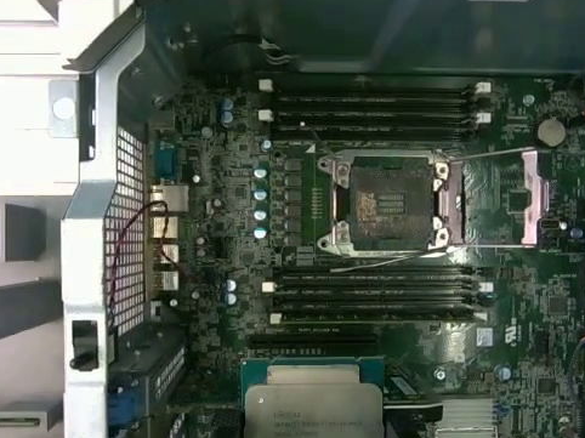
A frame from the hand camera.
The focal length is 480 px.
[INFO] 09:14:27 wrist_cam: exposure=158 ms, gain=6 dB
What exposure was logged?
158 ms
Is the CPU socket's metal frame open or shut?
Open
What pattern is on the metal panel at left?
A grid of small holes
How far away from the viewer does the spot at (268, 365) sit? Tell me briefly.
About 5.7 inches.
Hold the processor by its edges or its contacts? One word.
Edges
